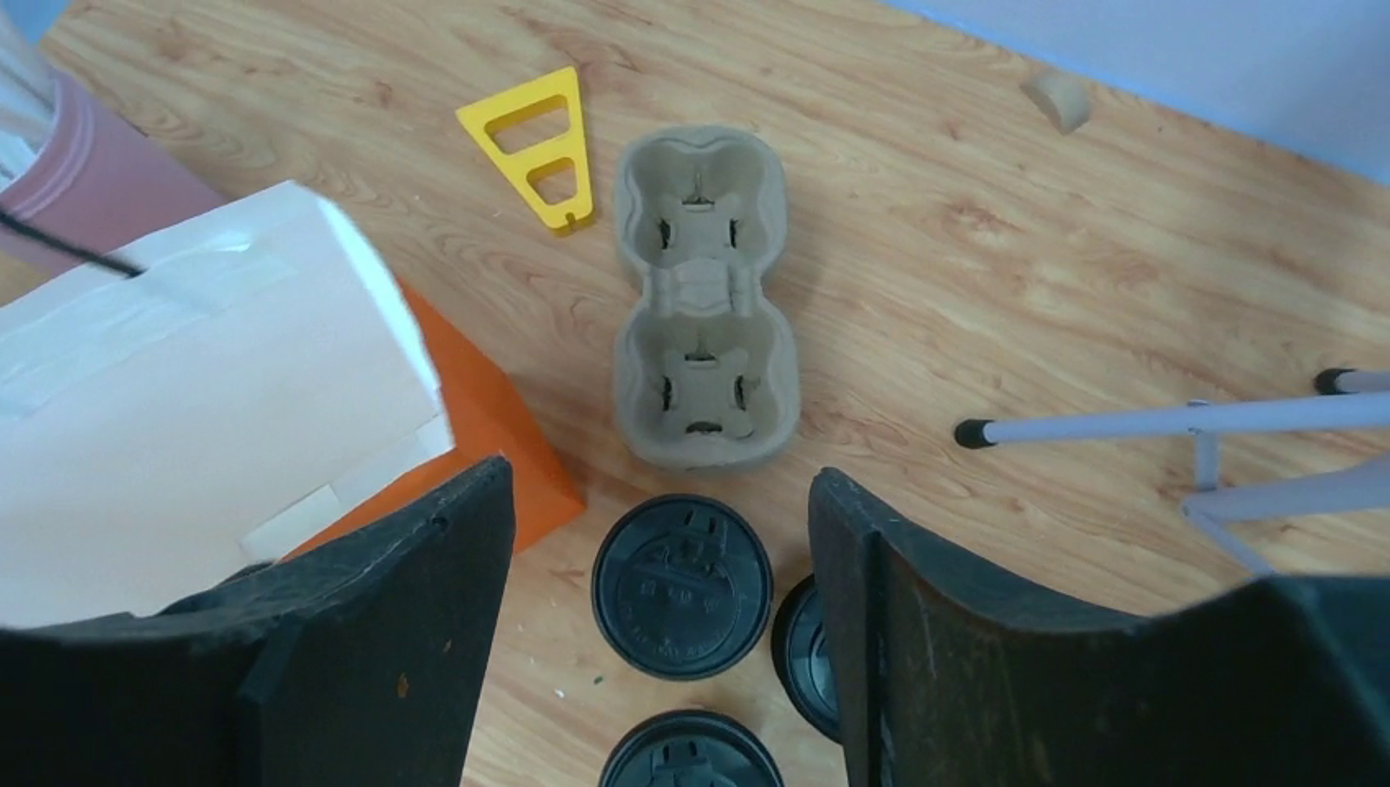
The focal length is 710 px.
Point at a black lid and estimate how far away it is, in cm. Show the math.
Pixel: (682, 573)
Opposite edges: (681, 495), (681, 679)
Size in the image = 679 - 495 = 184 px
Real size ≈ 8.5 cm
Depth = focal length × real size / size in the image = 710 × 8.5 / 184 = 32.8 cm
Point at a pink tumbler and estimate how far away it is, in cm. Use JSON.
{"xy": [104, 189], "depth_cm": 40.0}
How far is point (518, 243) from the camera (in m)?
0.52
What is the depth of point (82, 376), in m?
0.22
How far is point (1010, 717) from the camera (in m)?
0.06
